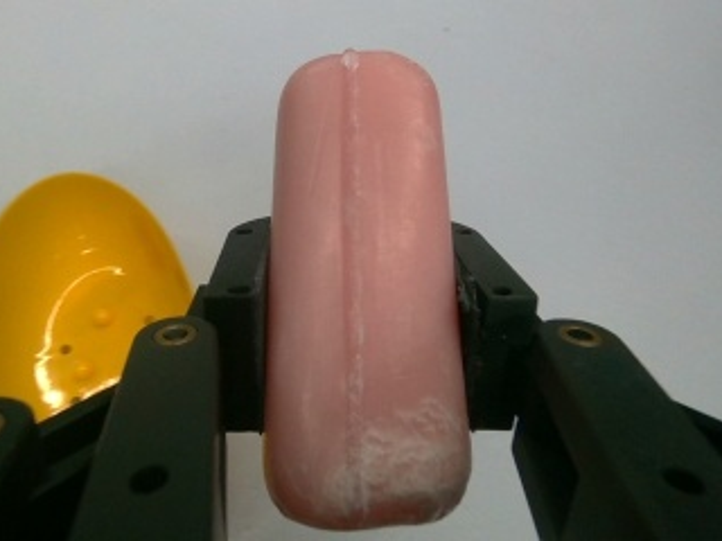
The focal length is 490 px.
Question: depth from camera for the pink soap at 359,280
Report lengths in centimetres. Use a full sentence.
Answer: The distance from the camera to the pink soap at 359,280 is 8 cm.

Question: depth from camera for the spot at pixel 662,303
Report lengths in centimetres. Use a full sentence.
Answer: The distance from the camera to the spot at pixel 662,303 is 27 cm.

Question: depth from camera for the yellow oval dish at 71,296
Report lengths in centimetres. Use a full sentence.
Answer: The distance from the camera to the yellow oval dish at 71,296 is 18 cm.

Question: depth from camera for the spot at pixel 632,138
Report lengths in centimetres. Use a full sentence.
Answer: The distance from the camera to the spot at pixel 632,138 is 31 cm.

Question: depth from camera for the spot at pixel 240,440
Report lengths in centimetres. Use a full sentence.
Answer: The distance from the camera to the spot at pixel 240,440 is 20 cm.

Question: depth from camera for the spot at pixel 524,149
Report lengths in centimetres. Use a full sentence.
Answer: The distance from the camera to the spot at pixel 524,149 is 29 cm.

